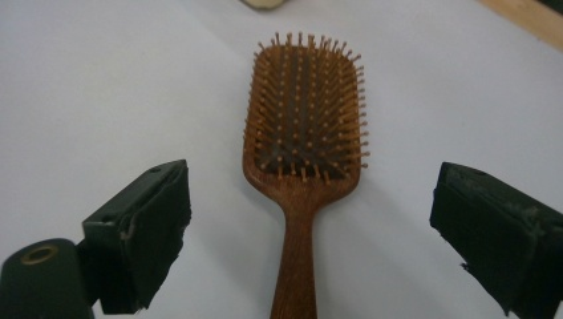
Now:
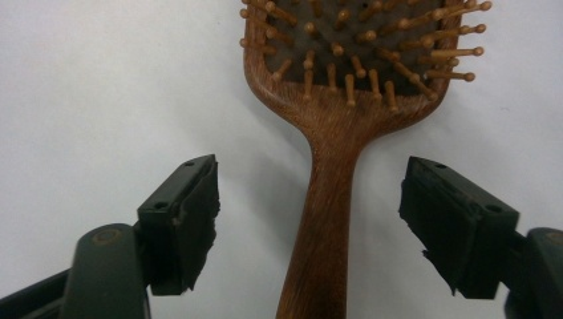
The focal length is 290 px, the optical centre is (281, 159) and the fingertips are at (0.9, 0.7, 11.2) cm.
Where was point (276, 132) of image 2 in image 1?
[261, 209]
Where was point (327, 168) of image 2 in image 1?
[295, 223]
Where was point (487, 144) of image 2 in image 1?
[395, 211]
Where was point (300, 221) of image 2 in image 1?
[280, 261]
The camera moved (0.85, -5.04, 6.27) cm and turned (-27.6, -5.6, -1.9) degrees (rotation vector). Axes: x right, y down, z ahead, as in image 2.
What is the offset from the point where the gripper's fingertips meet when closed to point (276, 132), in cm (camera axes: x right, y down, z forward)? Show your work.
Match in image 1: (261, 209)
Lens distortion: small
Without the rotation = (261, 209) rotated by (27.6, 5.6, 1.9) degrees = (290, 66)
Parallax in y = 66 - 132 = -66 px
Pixels from centre = 66 - 159 = -93 px
Depth = (focal length * move down - pixels from centre * move ahead) / parallax = (290 * (-5.04) - (-93) * 6.27) / (-66) = (-1461.6 - (-583.11)) / (-66) = -878.49 / (-66) = 13.3 cm
Right of the camera = (x - centre x) * depth / focal length = (276 - 281) * 13.3 / 290 = -0.2 cm
Down from the camera = (y - centre y) * depth / focal length = (132 - 159) * 13.3 / 290 = -1.2 cm
Offset = (right, down, depth) - fingertips = (-0.2, -1.2, 13.3) - (0.9, 0.7, 11.2) = (-1.1, -1.9, 2.1) cm
Would closing now pinch that exact spot? no
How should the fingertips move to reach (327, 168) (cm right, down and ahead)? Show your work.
Match in image 1: (295, 223)
Lens distortion: small
Without the rotation = (295, 223) rotated by (27.6, 5.6, 1.9) degrees = (325, 81)
Parallax in y = 81 - 168 = -87 px
Pixels from centre = 81 - 159 = -78 px
Depth = (focal length * move down - pixels from centre * move ahead) / parallax = (290 * (-5.04) - (-78) * 6.27) / (-87) = (-1461.6 - (-489.06)) / (-87) = -972.54 / (-87) = 11.2 cm
Right of the camera = (x - centre x) * depth / focal length = (327 - 281) * 11.2 / 290 = 1.8 cm
Down from the camera = (y - centre y) * depth / focal length = (168 - 159) * 11.2 / 290 = 0.3 cm
Offset = (right, down, depth) - fingertips = (1.8, 0.3, 11.2) - (0.9, 0.7, 11.2) = (0.9, -0.4, 0.0) cm
Would closing now pinch that exact spot? yes
